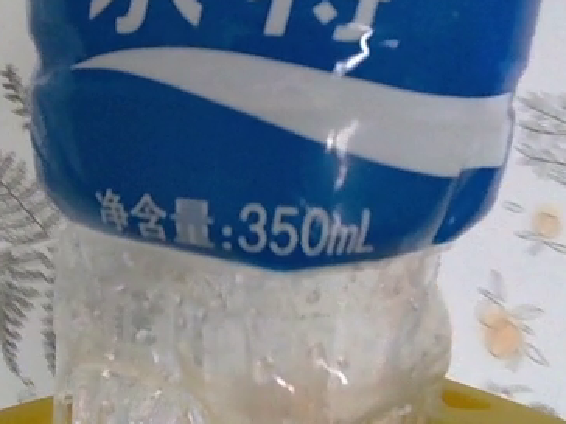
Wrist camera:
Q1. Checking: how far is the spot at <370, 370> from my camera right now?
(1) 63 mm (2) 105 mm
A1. 1

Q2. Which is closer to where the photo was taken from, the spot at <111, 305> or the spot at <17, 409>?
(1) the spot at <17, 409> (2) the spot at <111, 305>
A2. 2

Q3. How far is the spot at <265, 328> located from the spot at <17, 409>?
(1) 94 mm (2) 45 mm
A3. 2

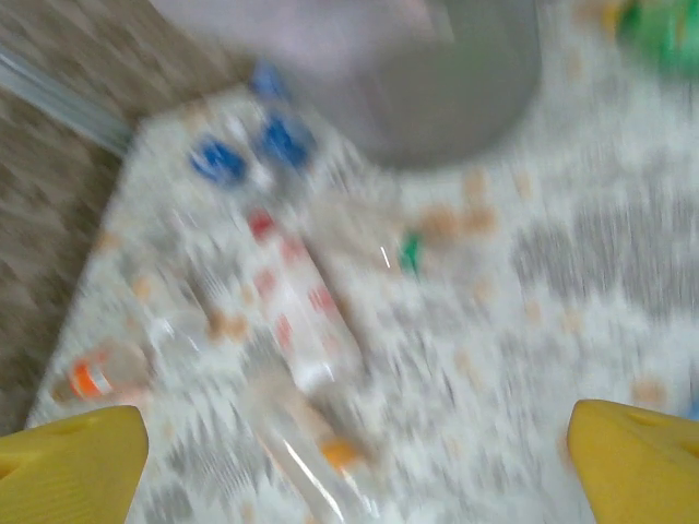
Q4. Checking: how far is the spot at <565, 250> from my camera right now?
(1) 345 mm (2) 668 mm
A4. 1

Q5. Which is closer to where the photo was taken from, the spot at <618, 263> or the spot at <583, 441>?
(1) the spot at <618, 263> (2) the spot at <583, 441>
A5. 2

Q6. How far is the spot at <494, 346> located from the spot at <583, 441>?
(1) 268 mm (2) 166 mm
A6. 1

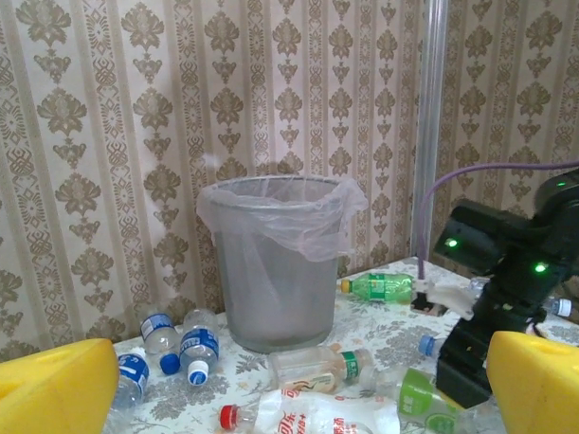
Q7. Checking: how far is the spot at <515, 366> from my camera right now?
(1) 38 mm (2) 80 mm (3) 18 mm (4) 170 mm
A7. 2

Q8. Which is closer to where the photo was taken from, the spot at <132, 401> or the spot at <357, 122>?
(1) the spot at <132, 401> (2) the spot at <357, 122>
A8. 1

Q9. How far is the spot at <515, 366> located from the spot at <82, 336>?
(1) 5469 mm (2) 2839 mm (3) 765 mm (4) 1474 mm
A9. 3

